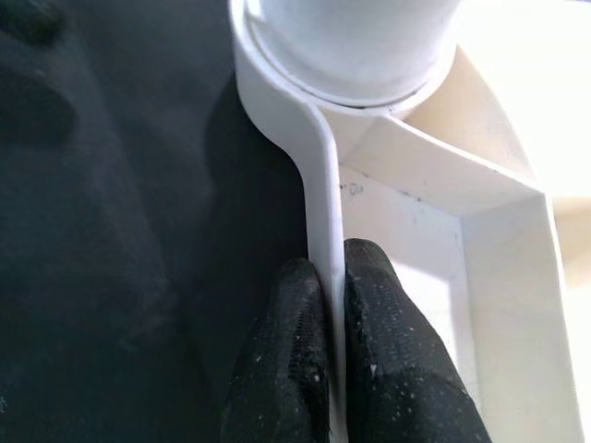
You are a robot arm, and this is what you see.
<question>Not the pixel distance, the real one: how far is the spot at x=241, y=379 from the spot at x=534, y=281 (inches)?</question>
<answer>5.0</answer>
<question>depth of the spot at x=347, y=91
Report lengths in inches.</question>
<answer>4.1</answer>
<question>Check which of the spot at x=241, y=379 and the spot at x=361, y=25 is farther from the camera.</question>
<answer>spot at x=361, y=25</answer>
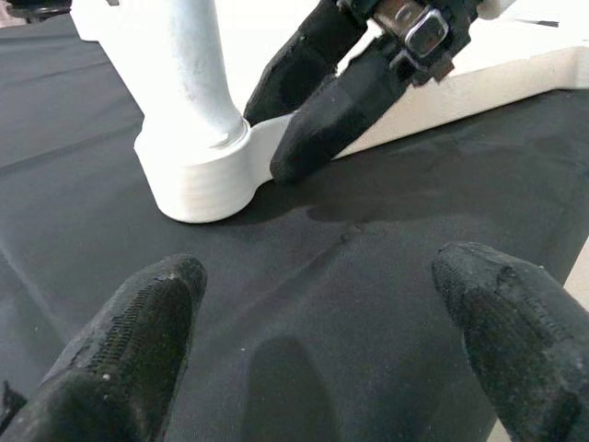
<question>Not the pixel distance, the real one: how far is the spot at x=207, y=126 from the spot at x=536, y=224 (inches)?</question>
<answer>7.1</answer>
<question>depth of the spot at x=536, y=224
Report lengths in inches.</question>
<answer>8.0</answer>
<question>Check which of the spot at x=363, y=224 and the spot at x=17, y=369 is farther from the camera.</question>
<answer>spot at x=363, y=224</answer>
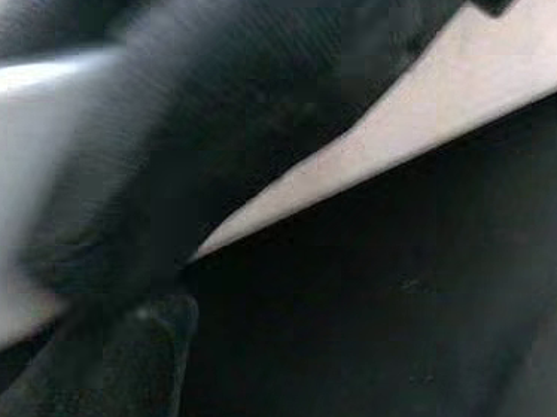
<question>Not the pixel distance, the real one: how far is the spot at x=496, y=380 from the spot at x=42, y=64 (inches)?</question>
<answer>5.0</answer>
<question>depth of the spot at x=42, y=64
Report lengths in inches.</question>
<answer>2.6</answer>
